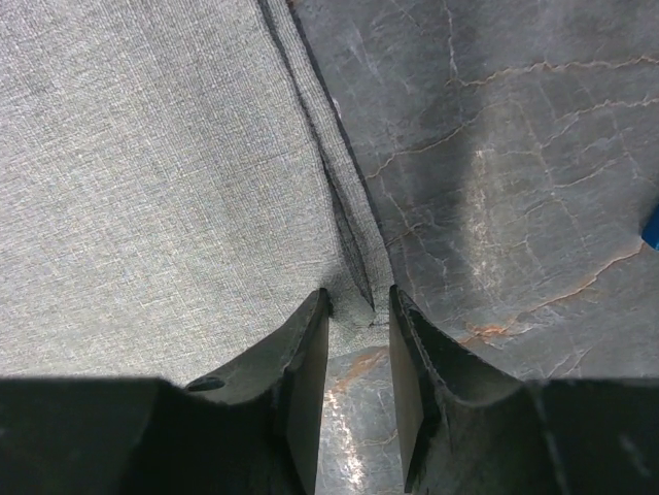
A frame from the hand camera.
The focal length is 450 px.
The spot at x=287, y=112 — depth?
~13.8 centimetres
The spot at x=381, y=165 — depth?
~14.1 centimetres
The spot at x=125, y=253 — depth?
~17.2 centimetres
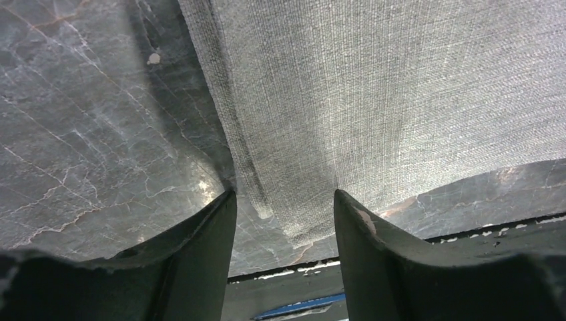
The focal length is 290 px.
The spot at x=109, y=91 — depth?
~10.4 centimetres
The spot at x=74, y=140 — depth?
~11.4 centimetres
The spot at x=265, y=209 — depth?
~15.4 centimetres
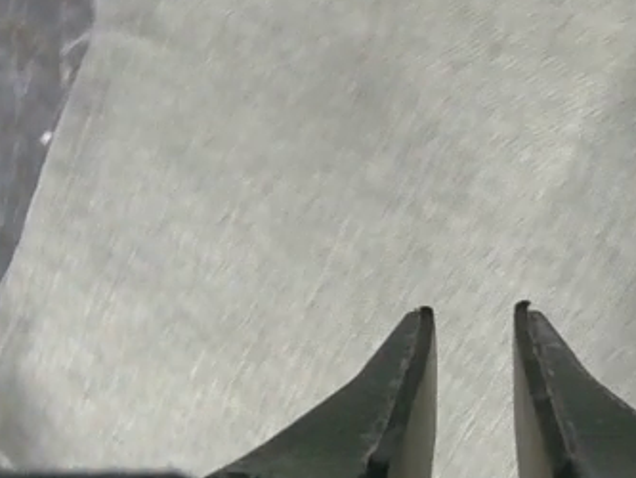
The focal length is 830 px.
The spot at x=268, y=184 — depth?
~25.6 centimetres
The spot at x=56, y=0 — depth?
~31.5 centimetres
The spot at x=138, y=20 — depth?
~28.9 centimetres
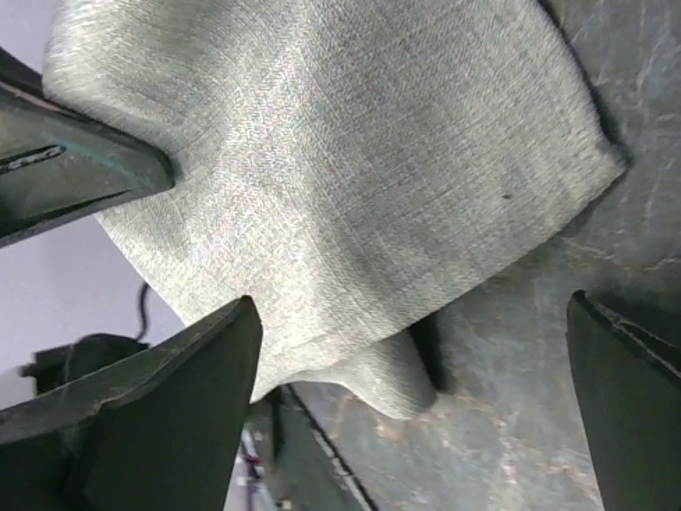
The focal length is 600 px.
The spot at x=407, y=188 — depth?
~16.9 centimetres
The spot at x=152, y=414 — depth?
~9.3 centimetres
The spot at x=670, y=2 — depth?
~11.2 centimetres
